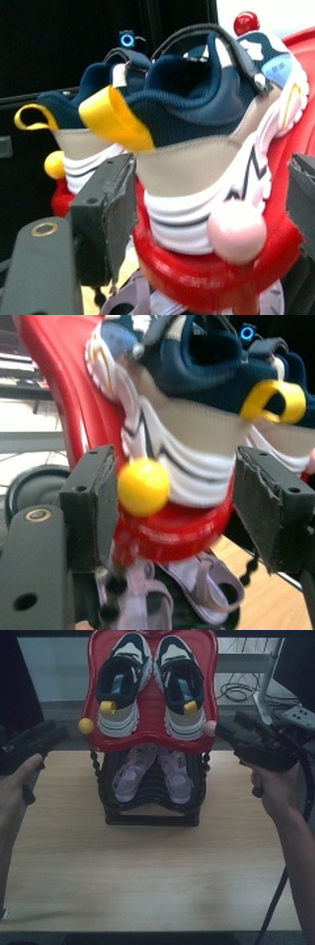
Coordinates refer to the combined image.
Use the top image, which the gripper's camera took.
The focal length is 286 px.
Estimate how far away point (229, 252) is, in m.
0.140
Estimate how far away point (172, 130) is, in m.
0.161
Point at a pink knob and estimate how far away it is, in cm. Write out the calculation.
Location: (236, 231)
Opposite edges: (236, 201), (236, 264)
Size in pixels = 264 - 201 = 63 px
Actual size: about 3.1 cm
Depth = focal length * actual size / size in pixels = 286 * 3.1 / 63 = 14.1 cm
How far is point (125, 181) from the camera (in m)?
0.085
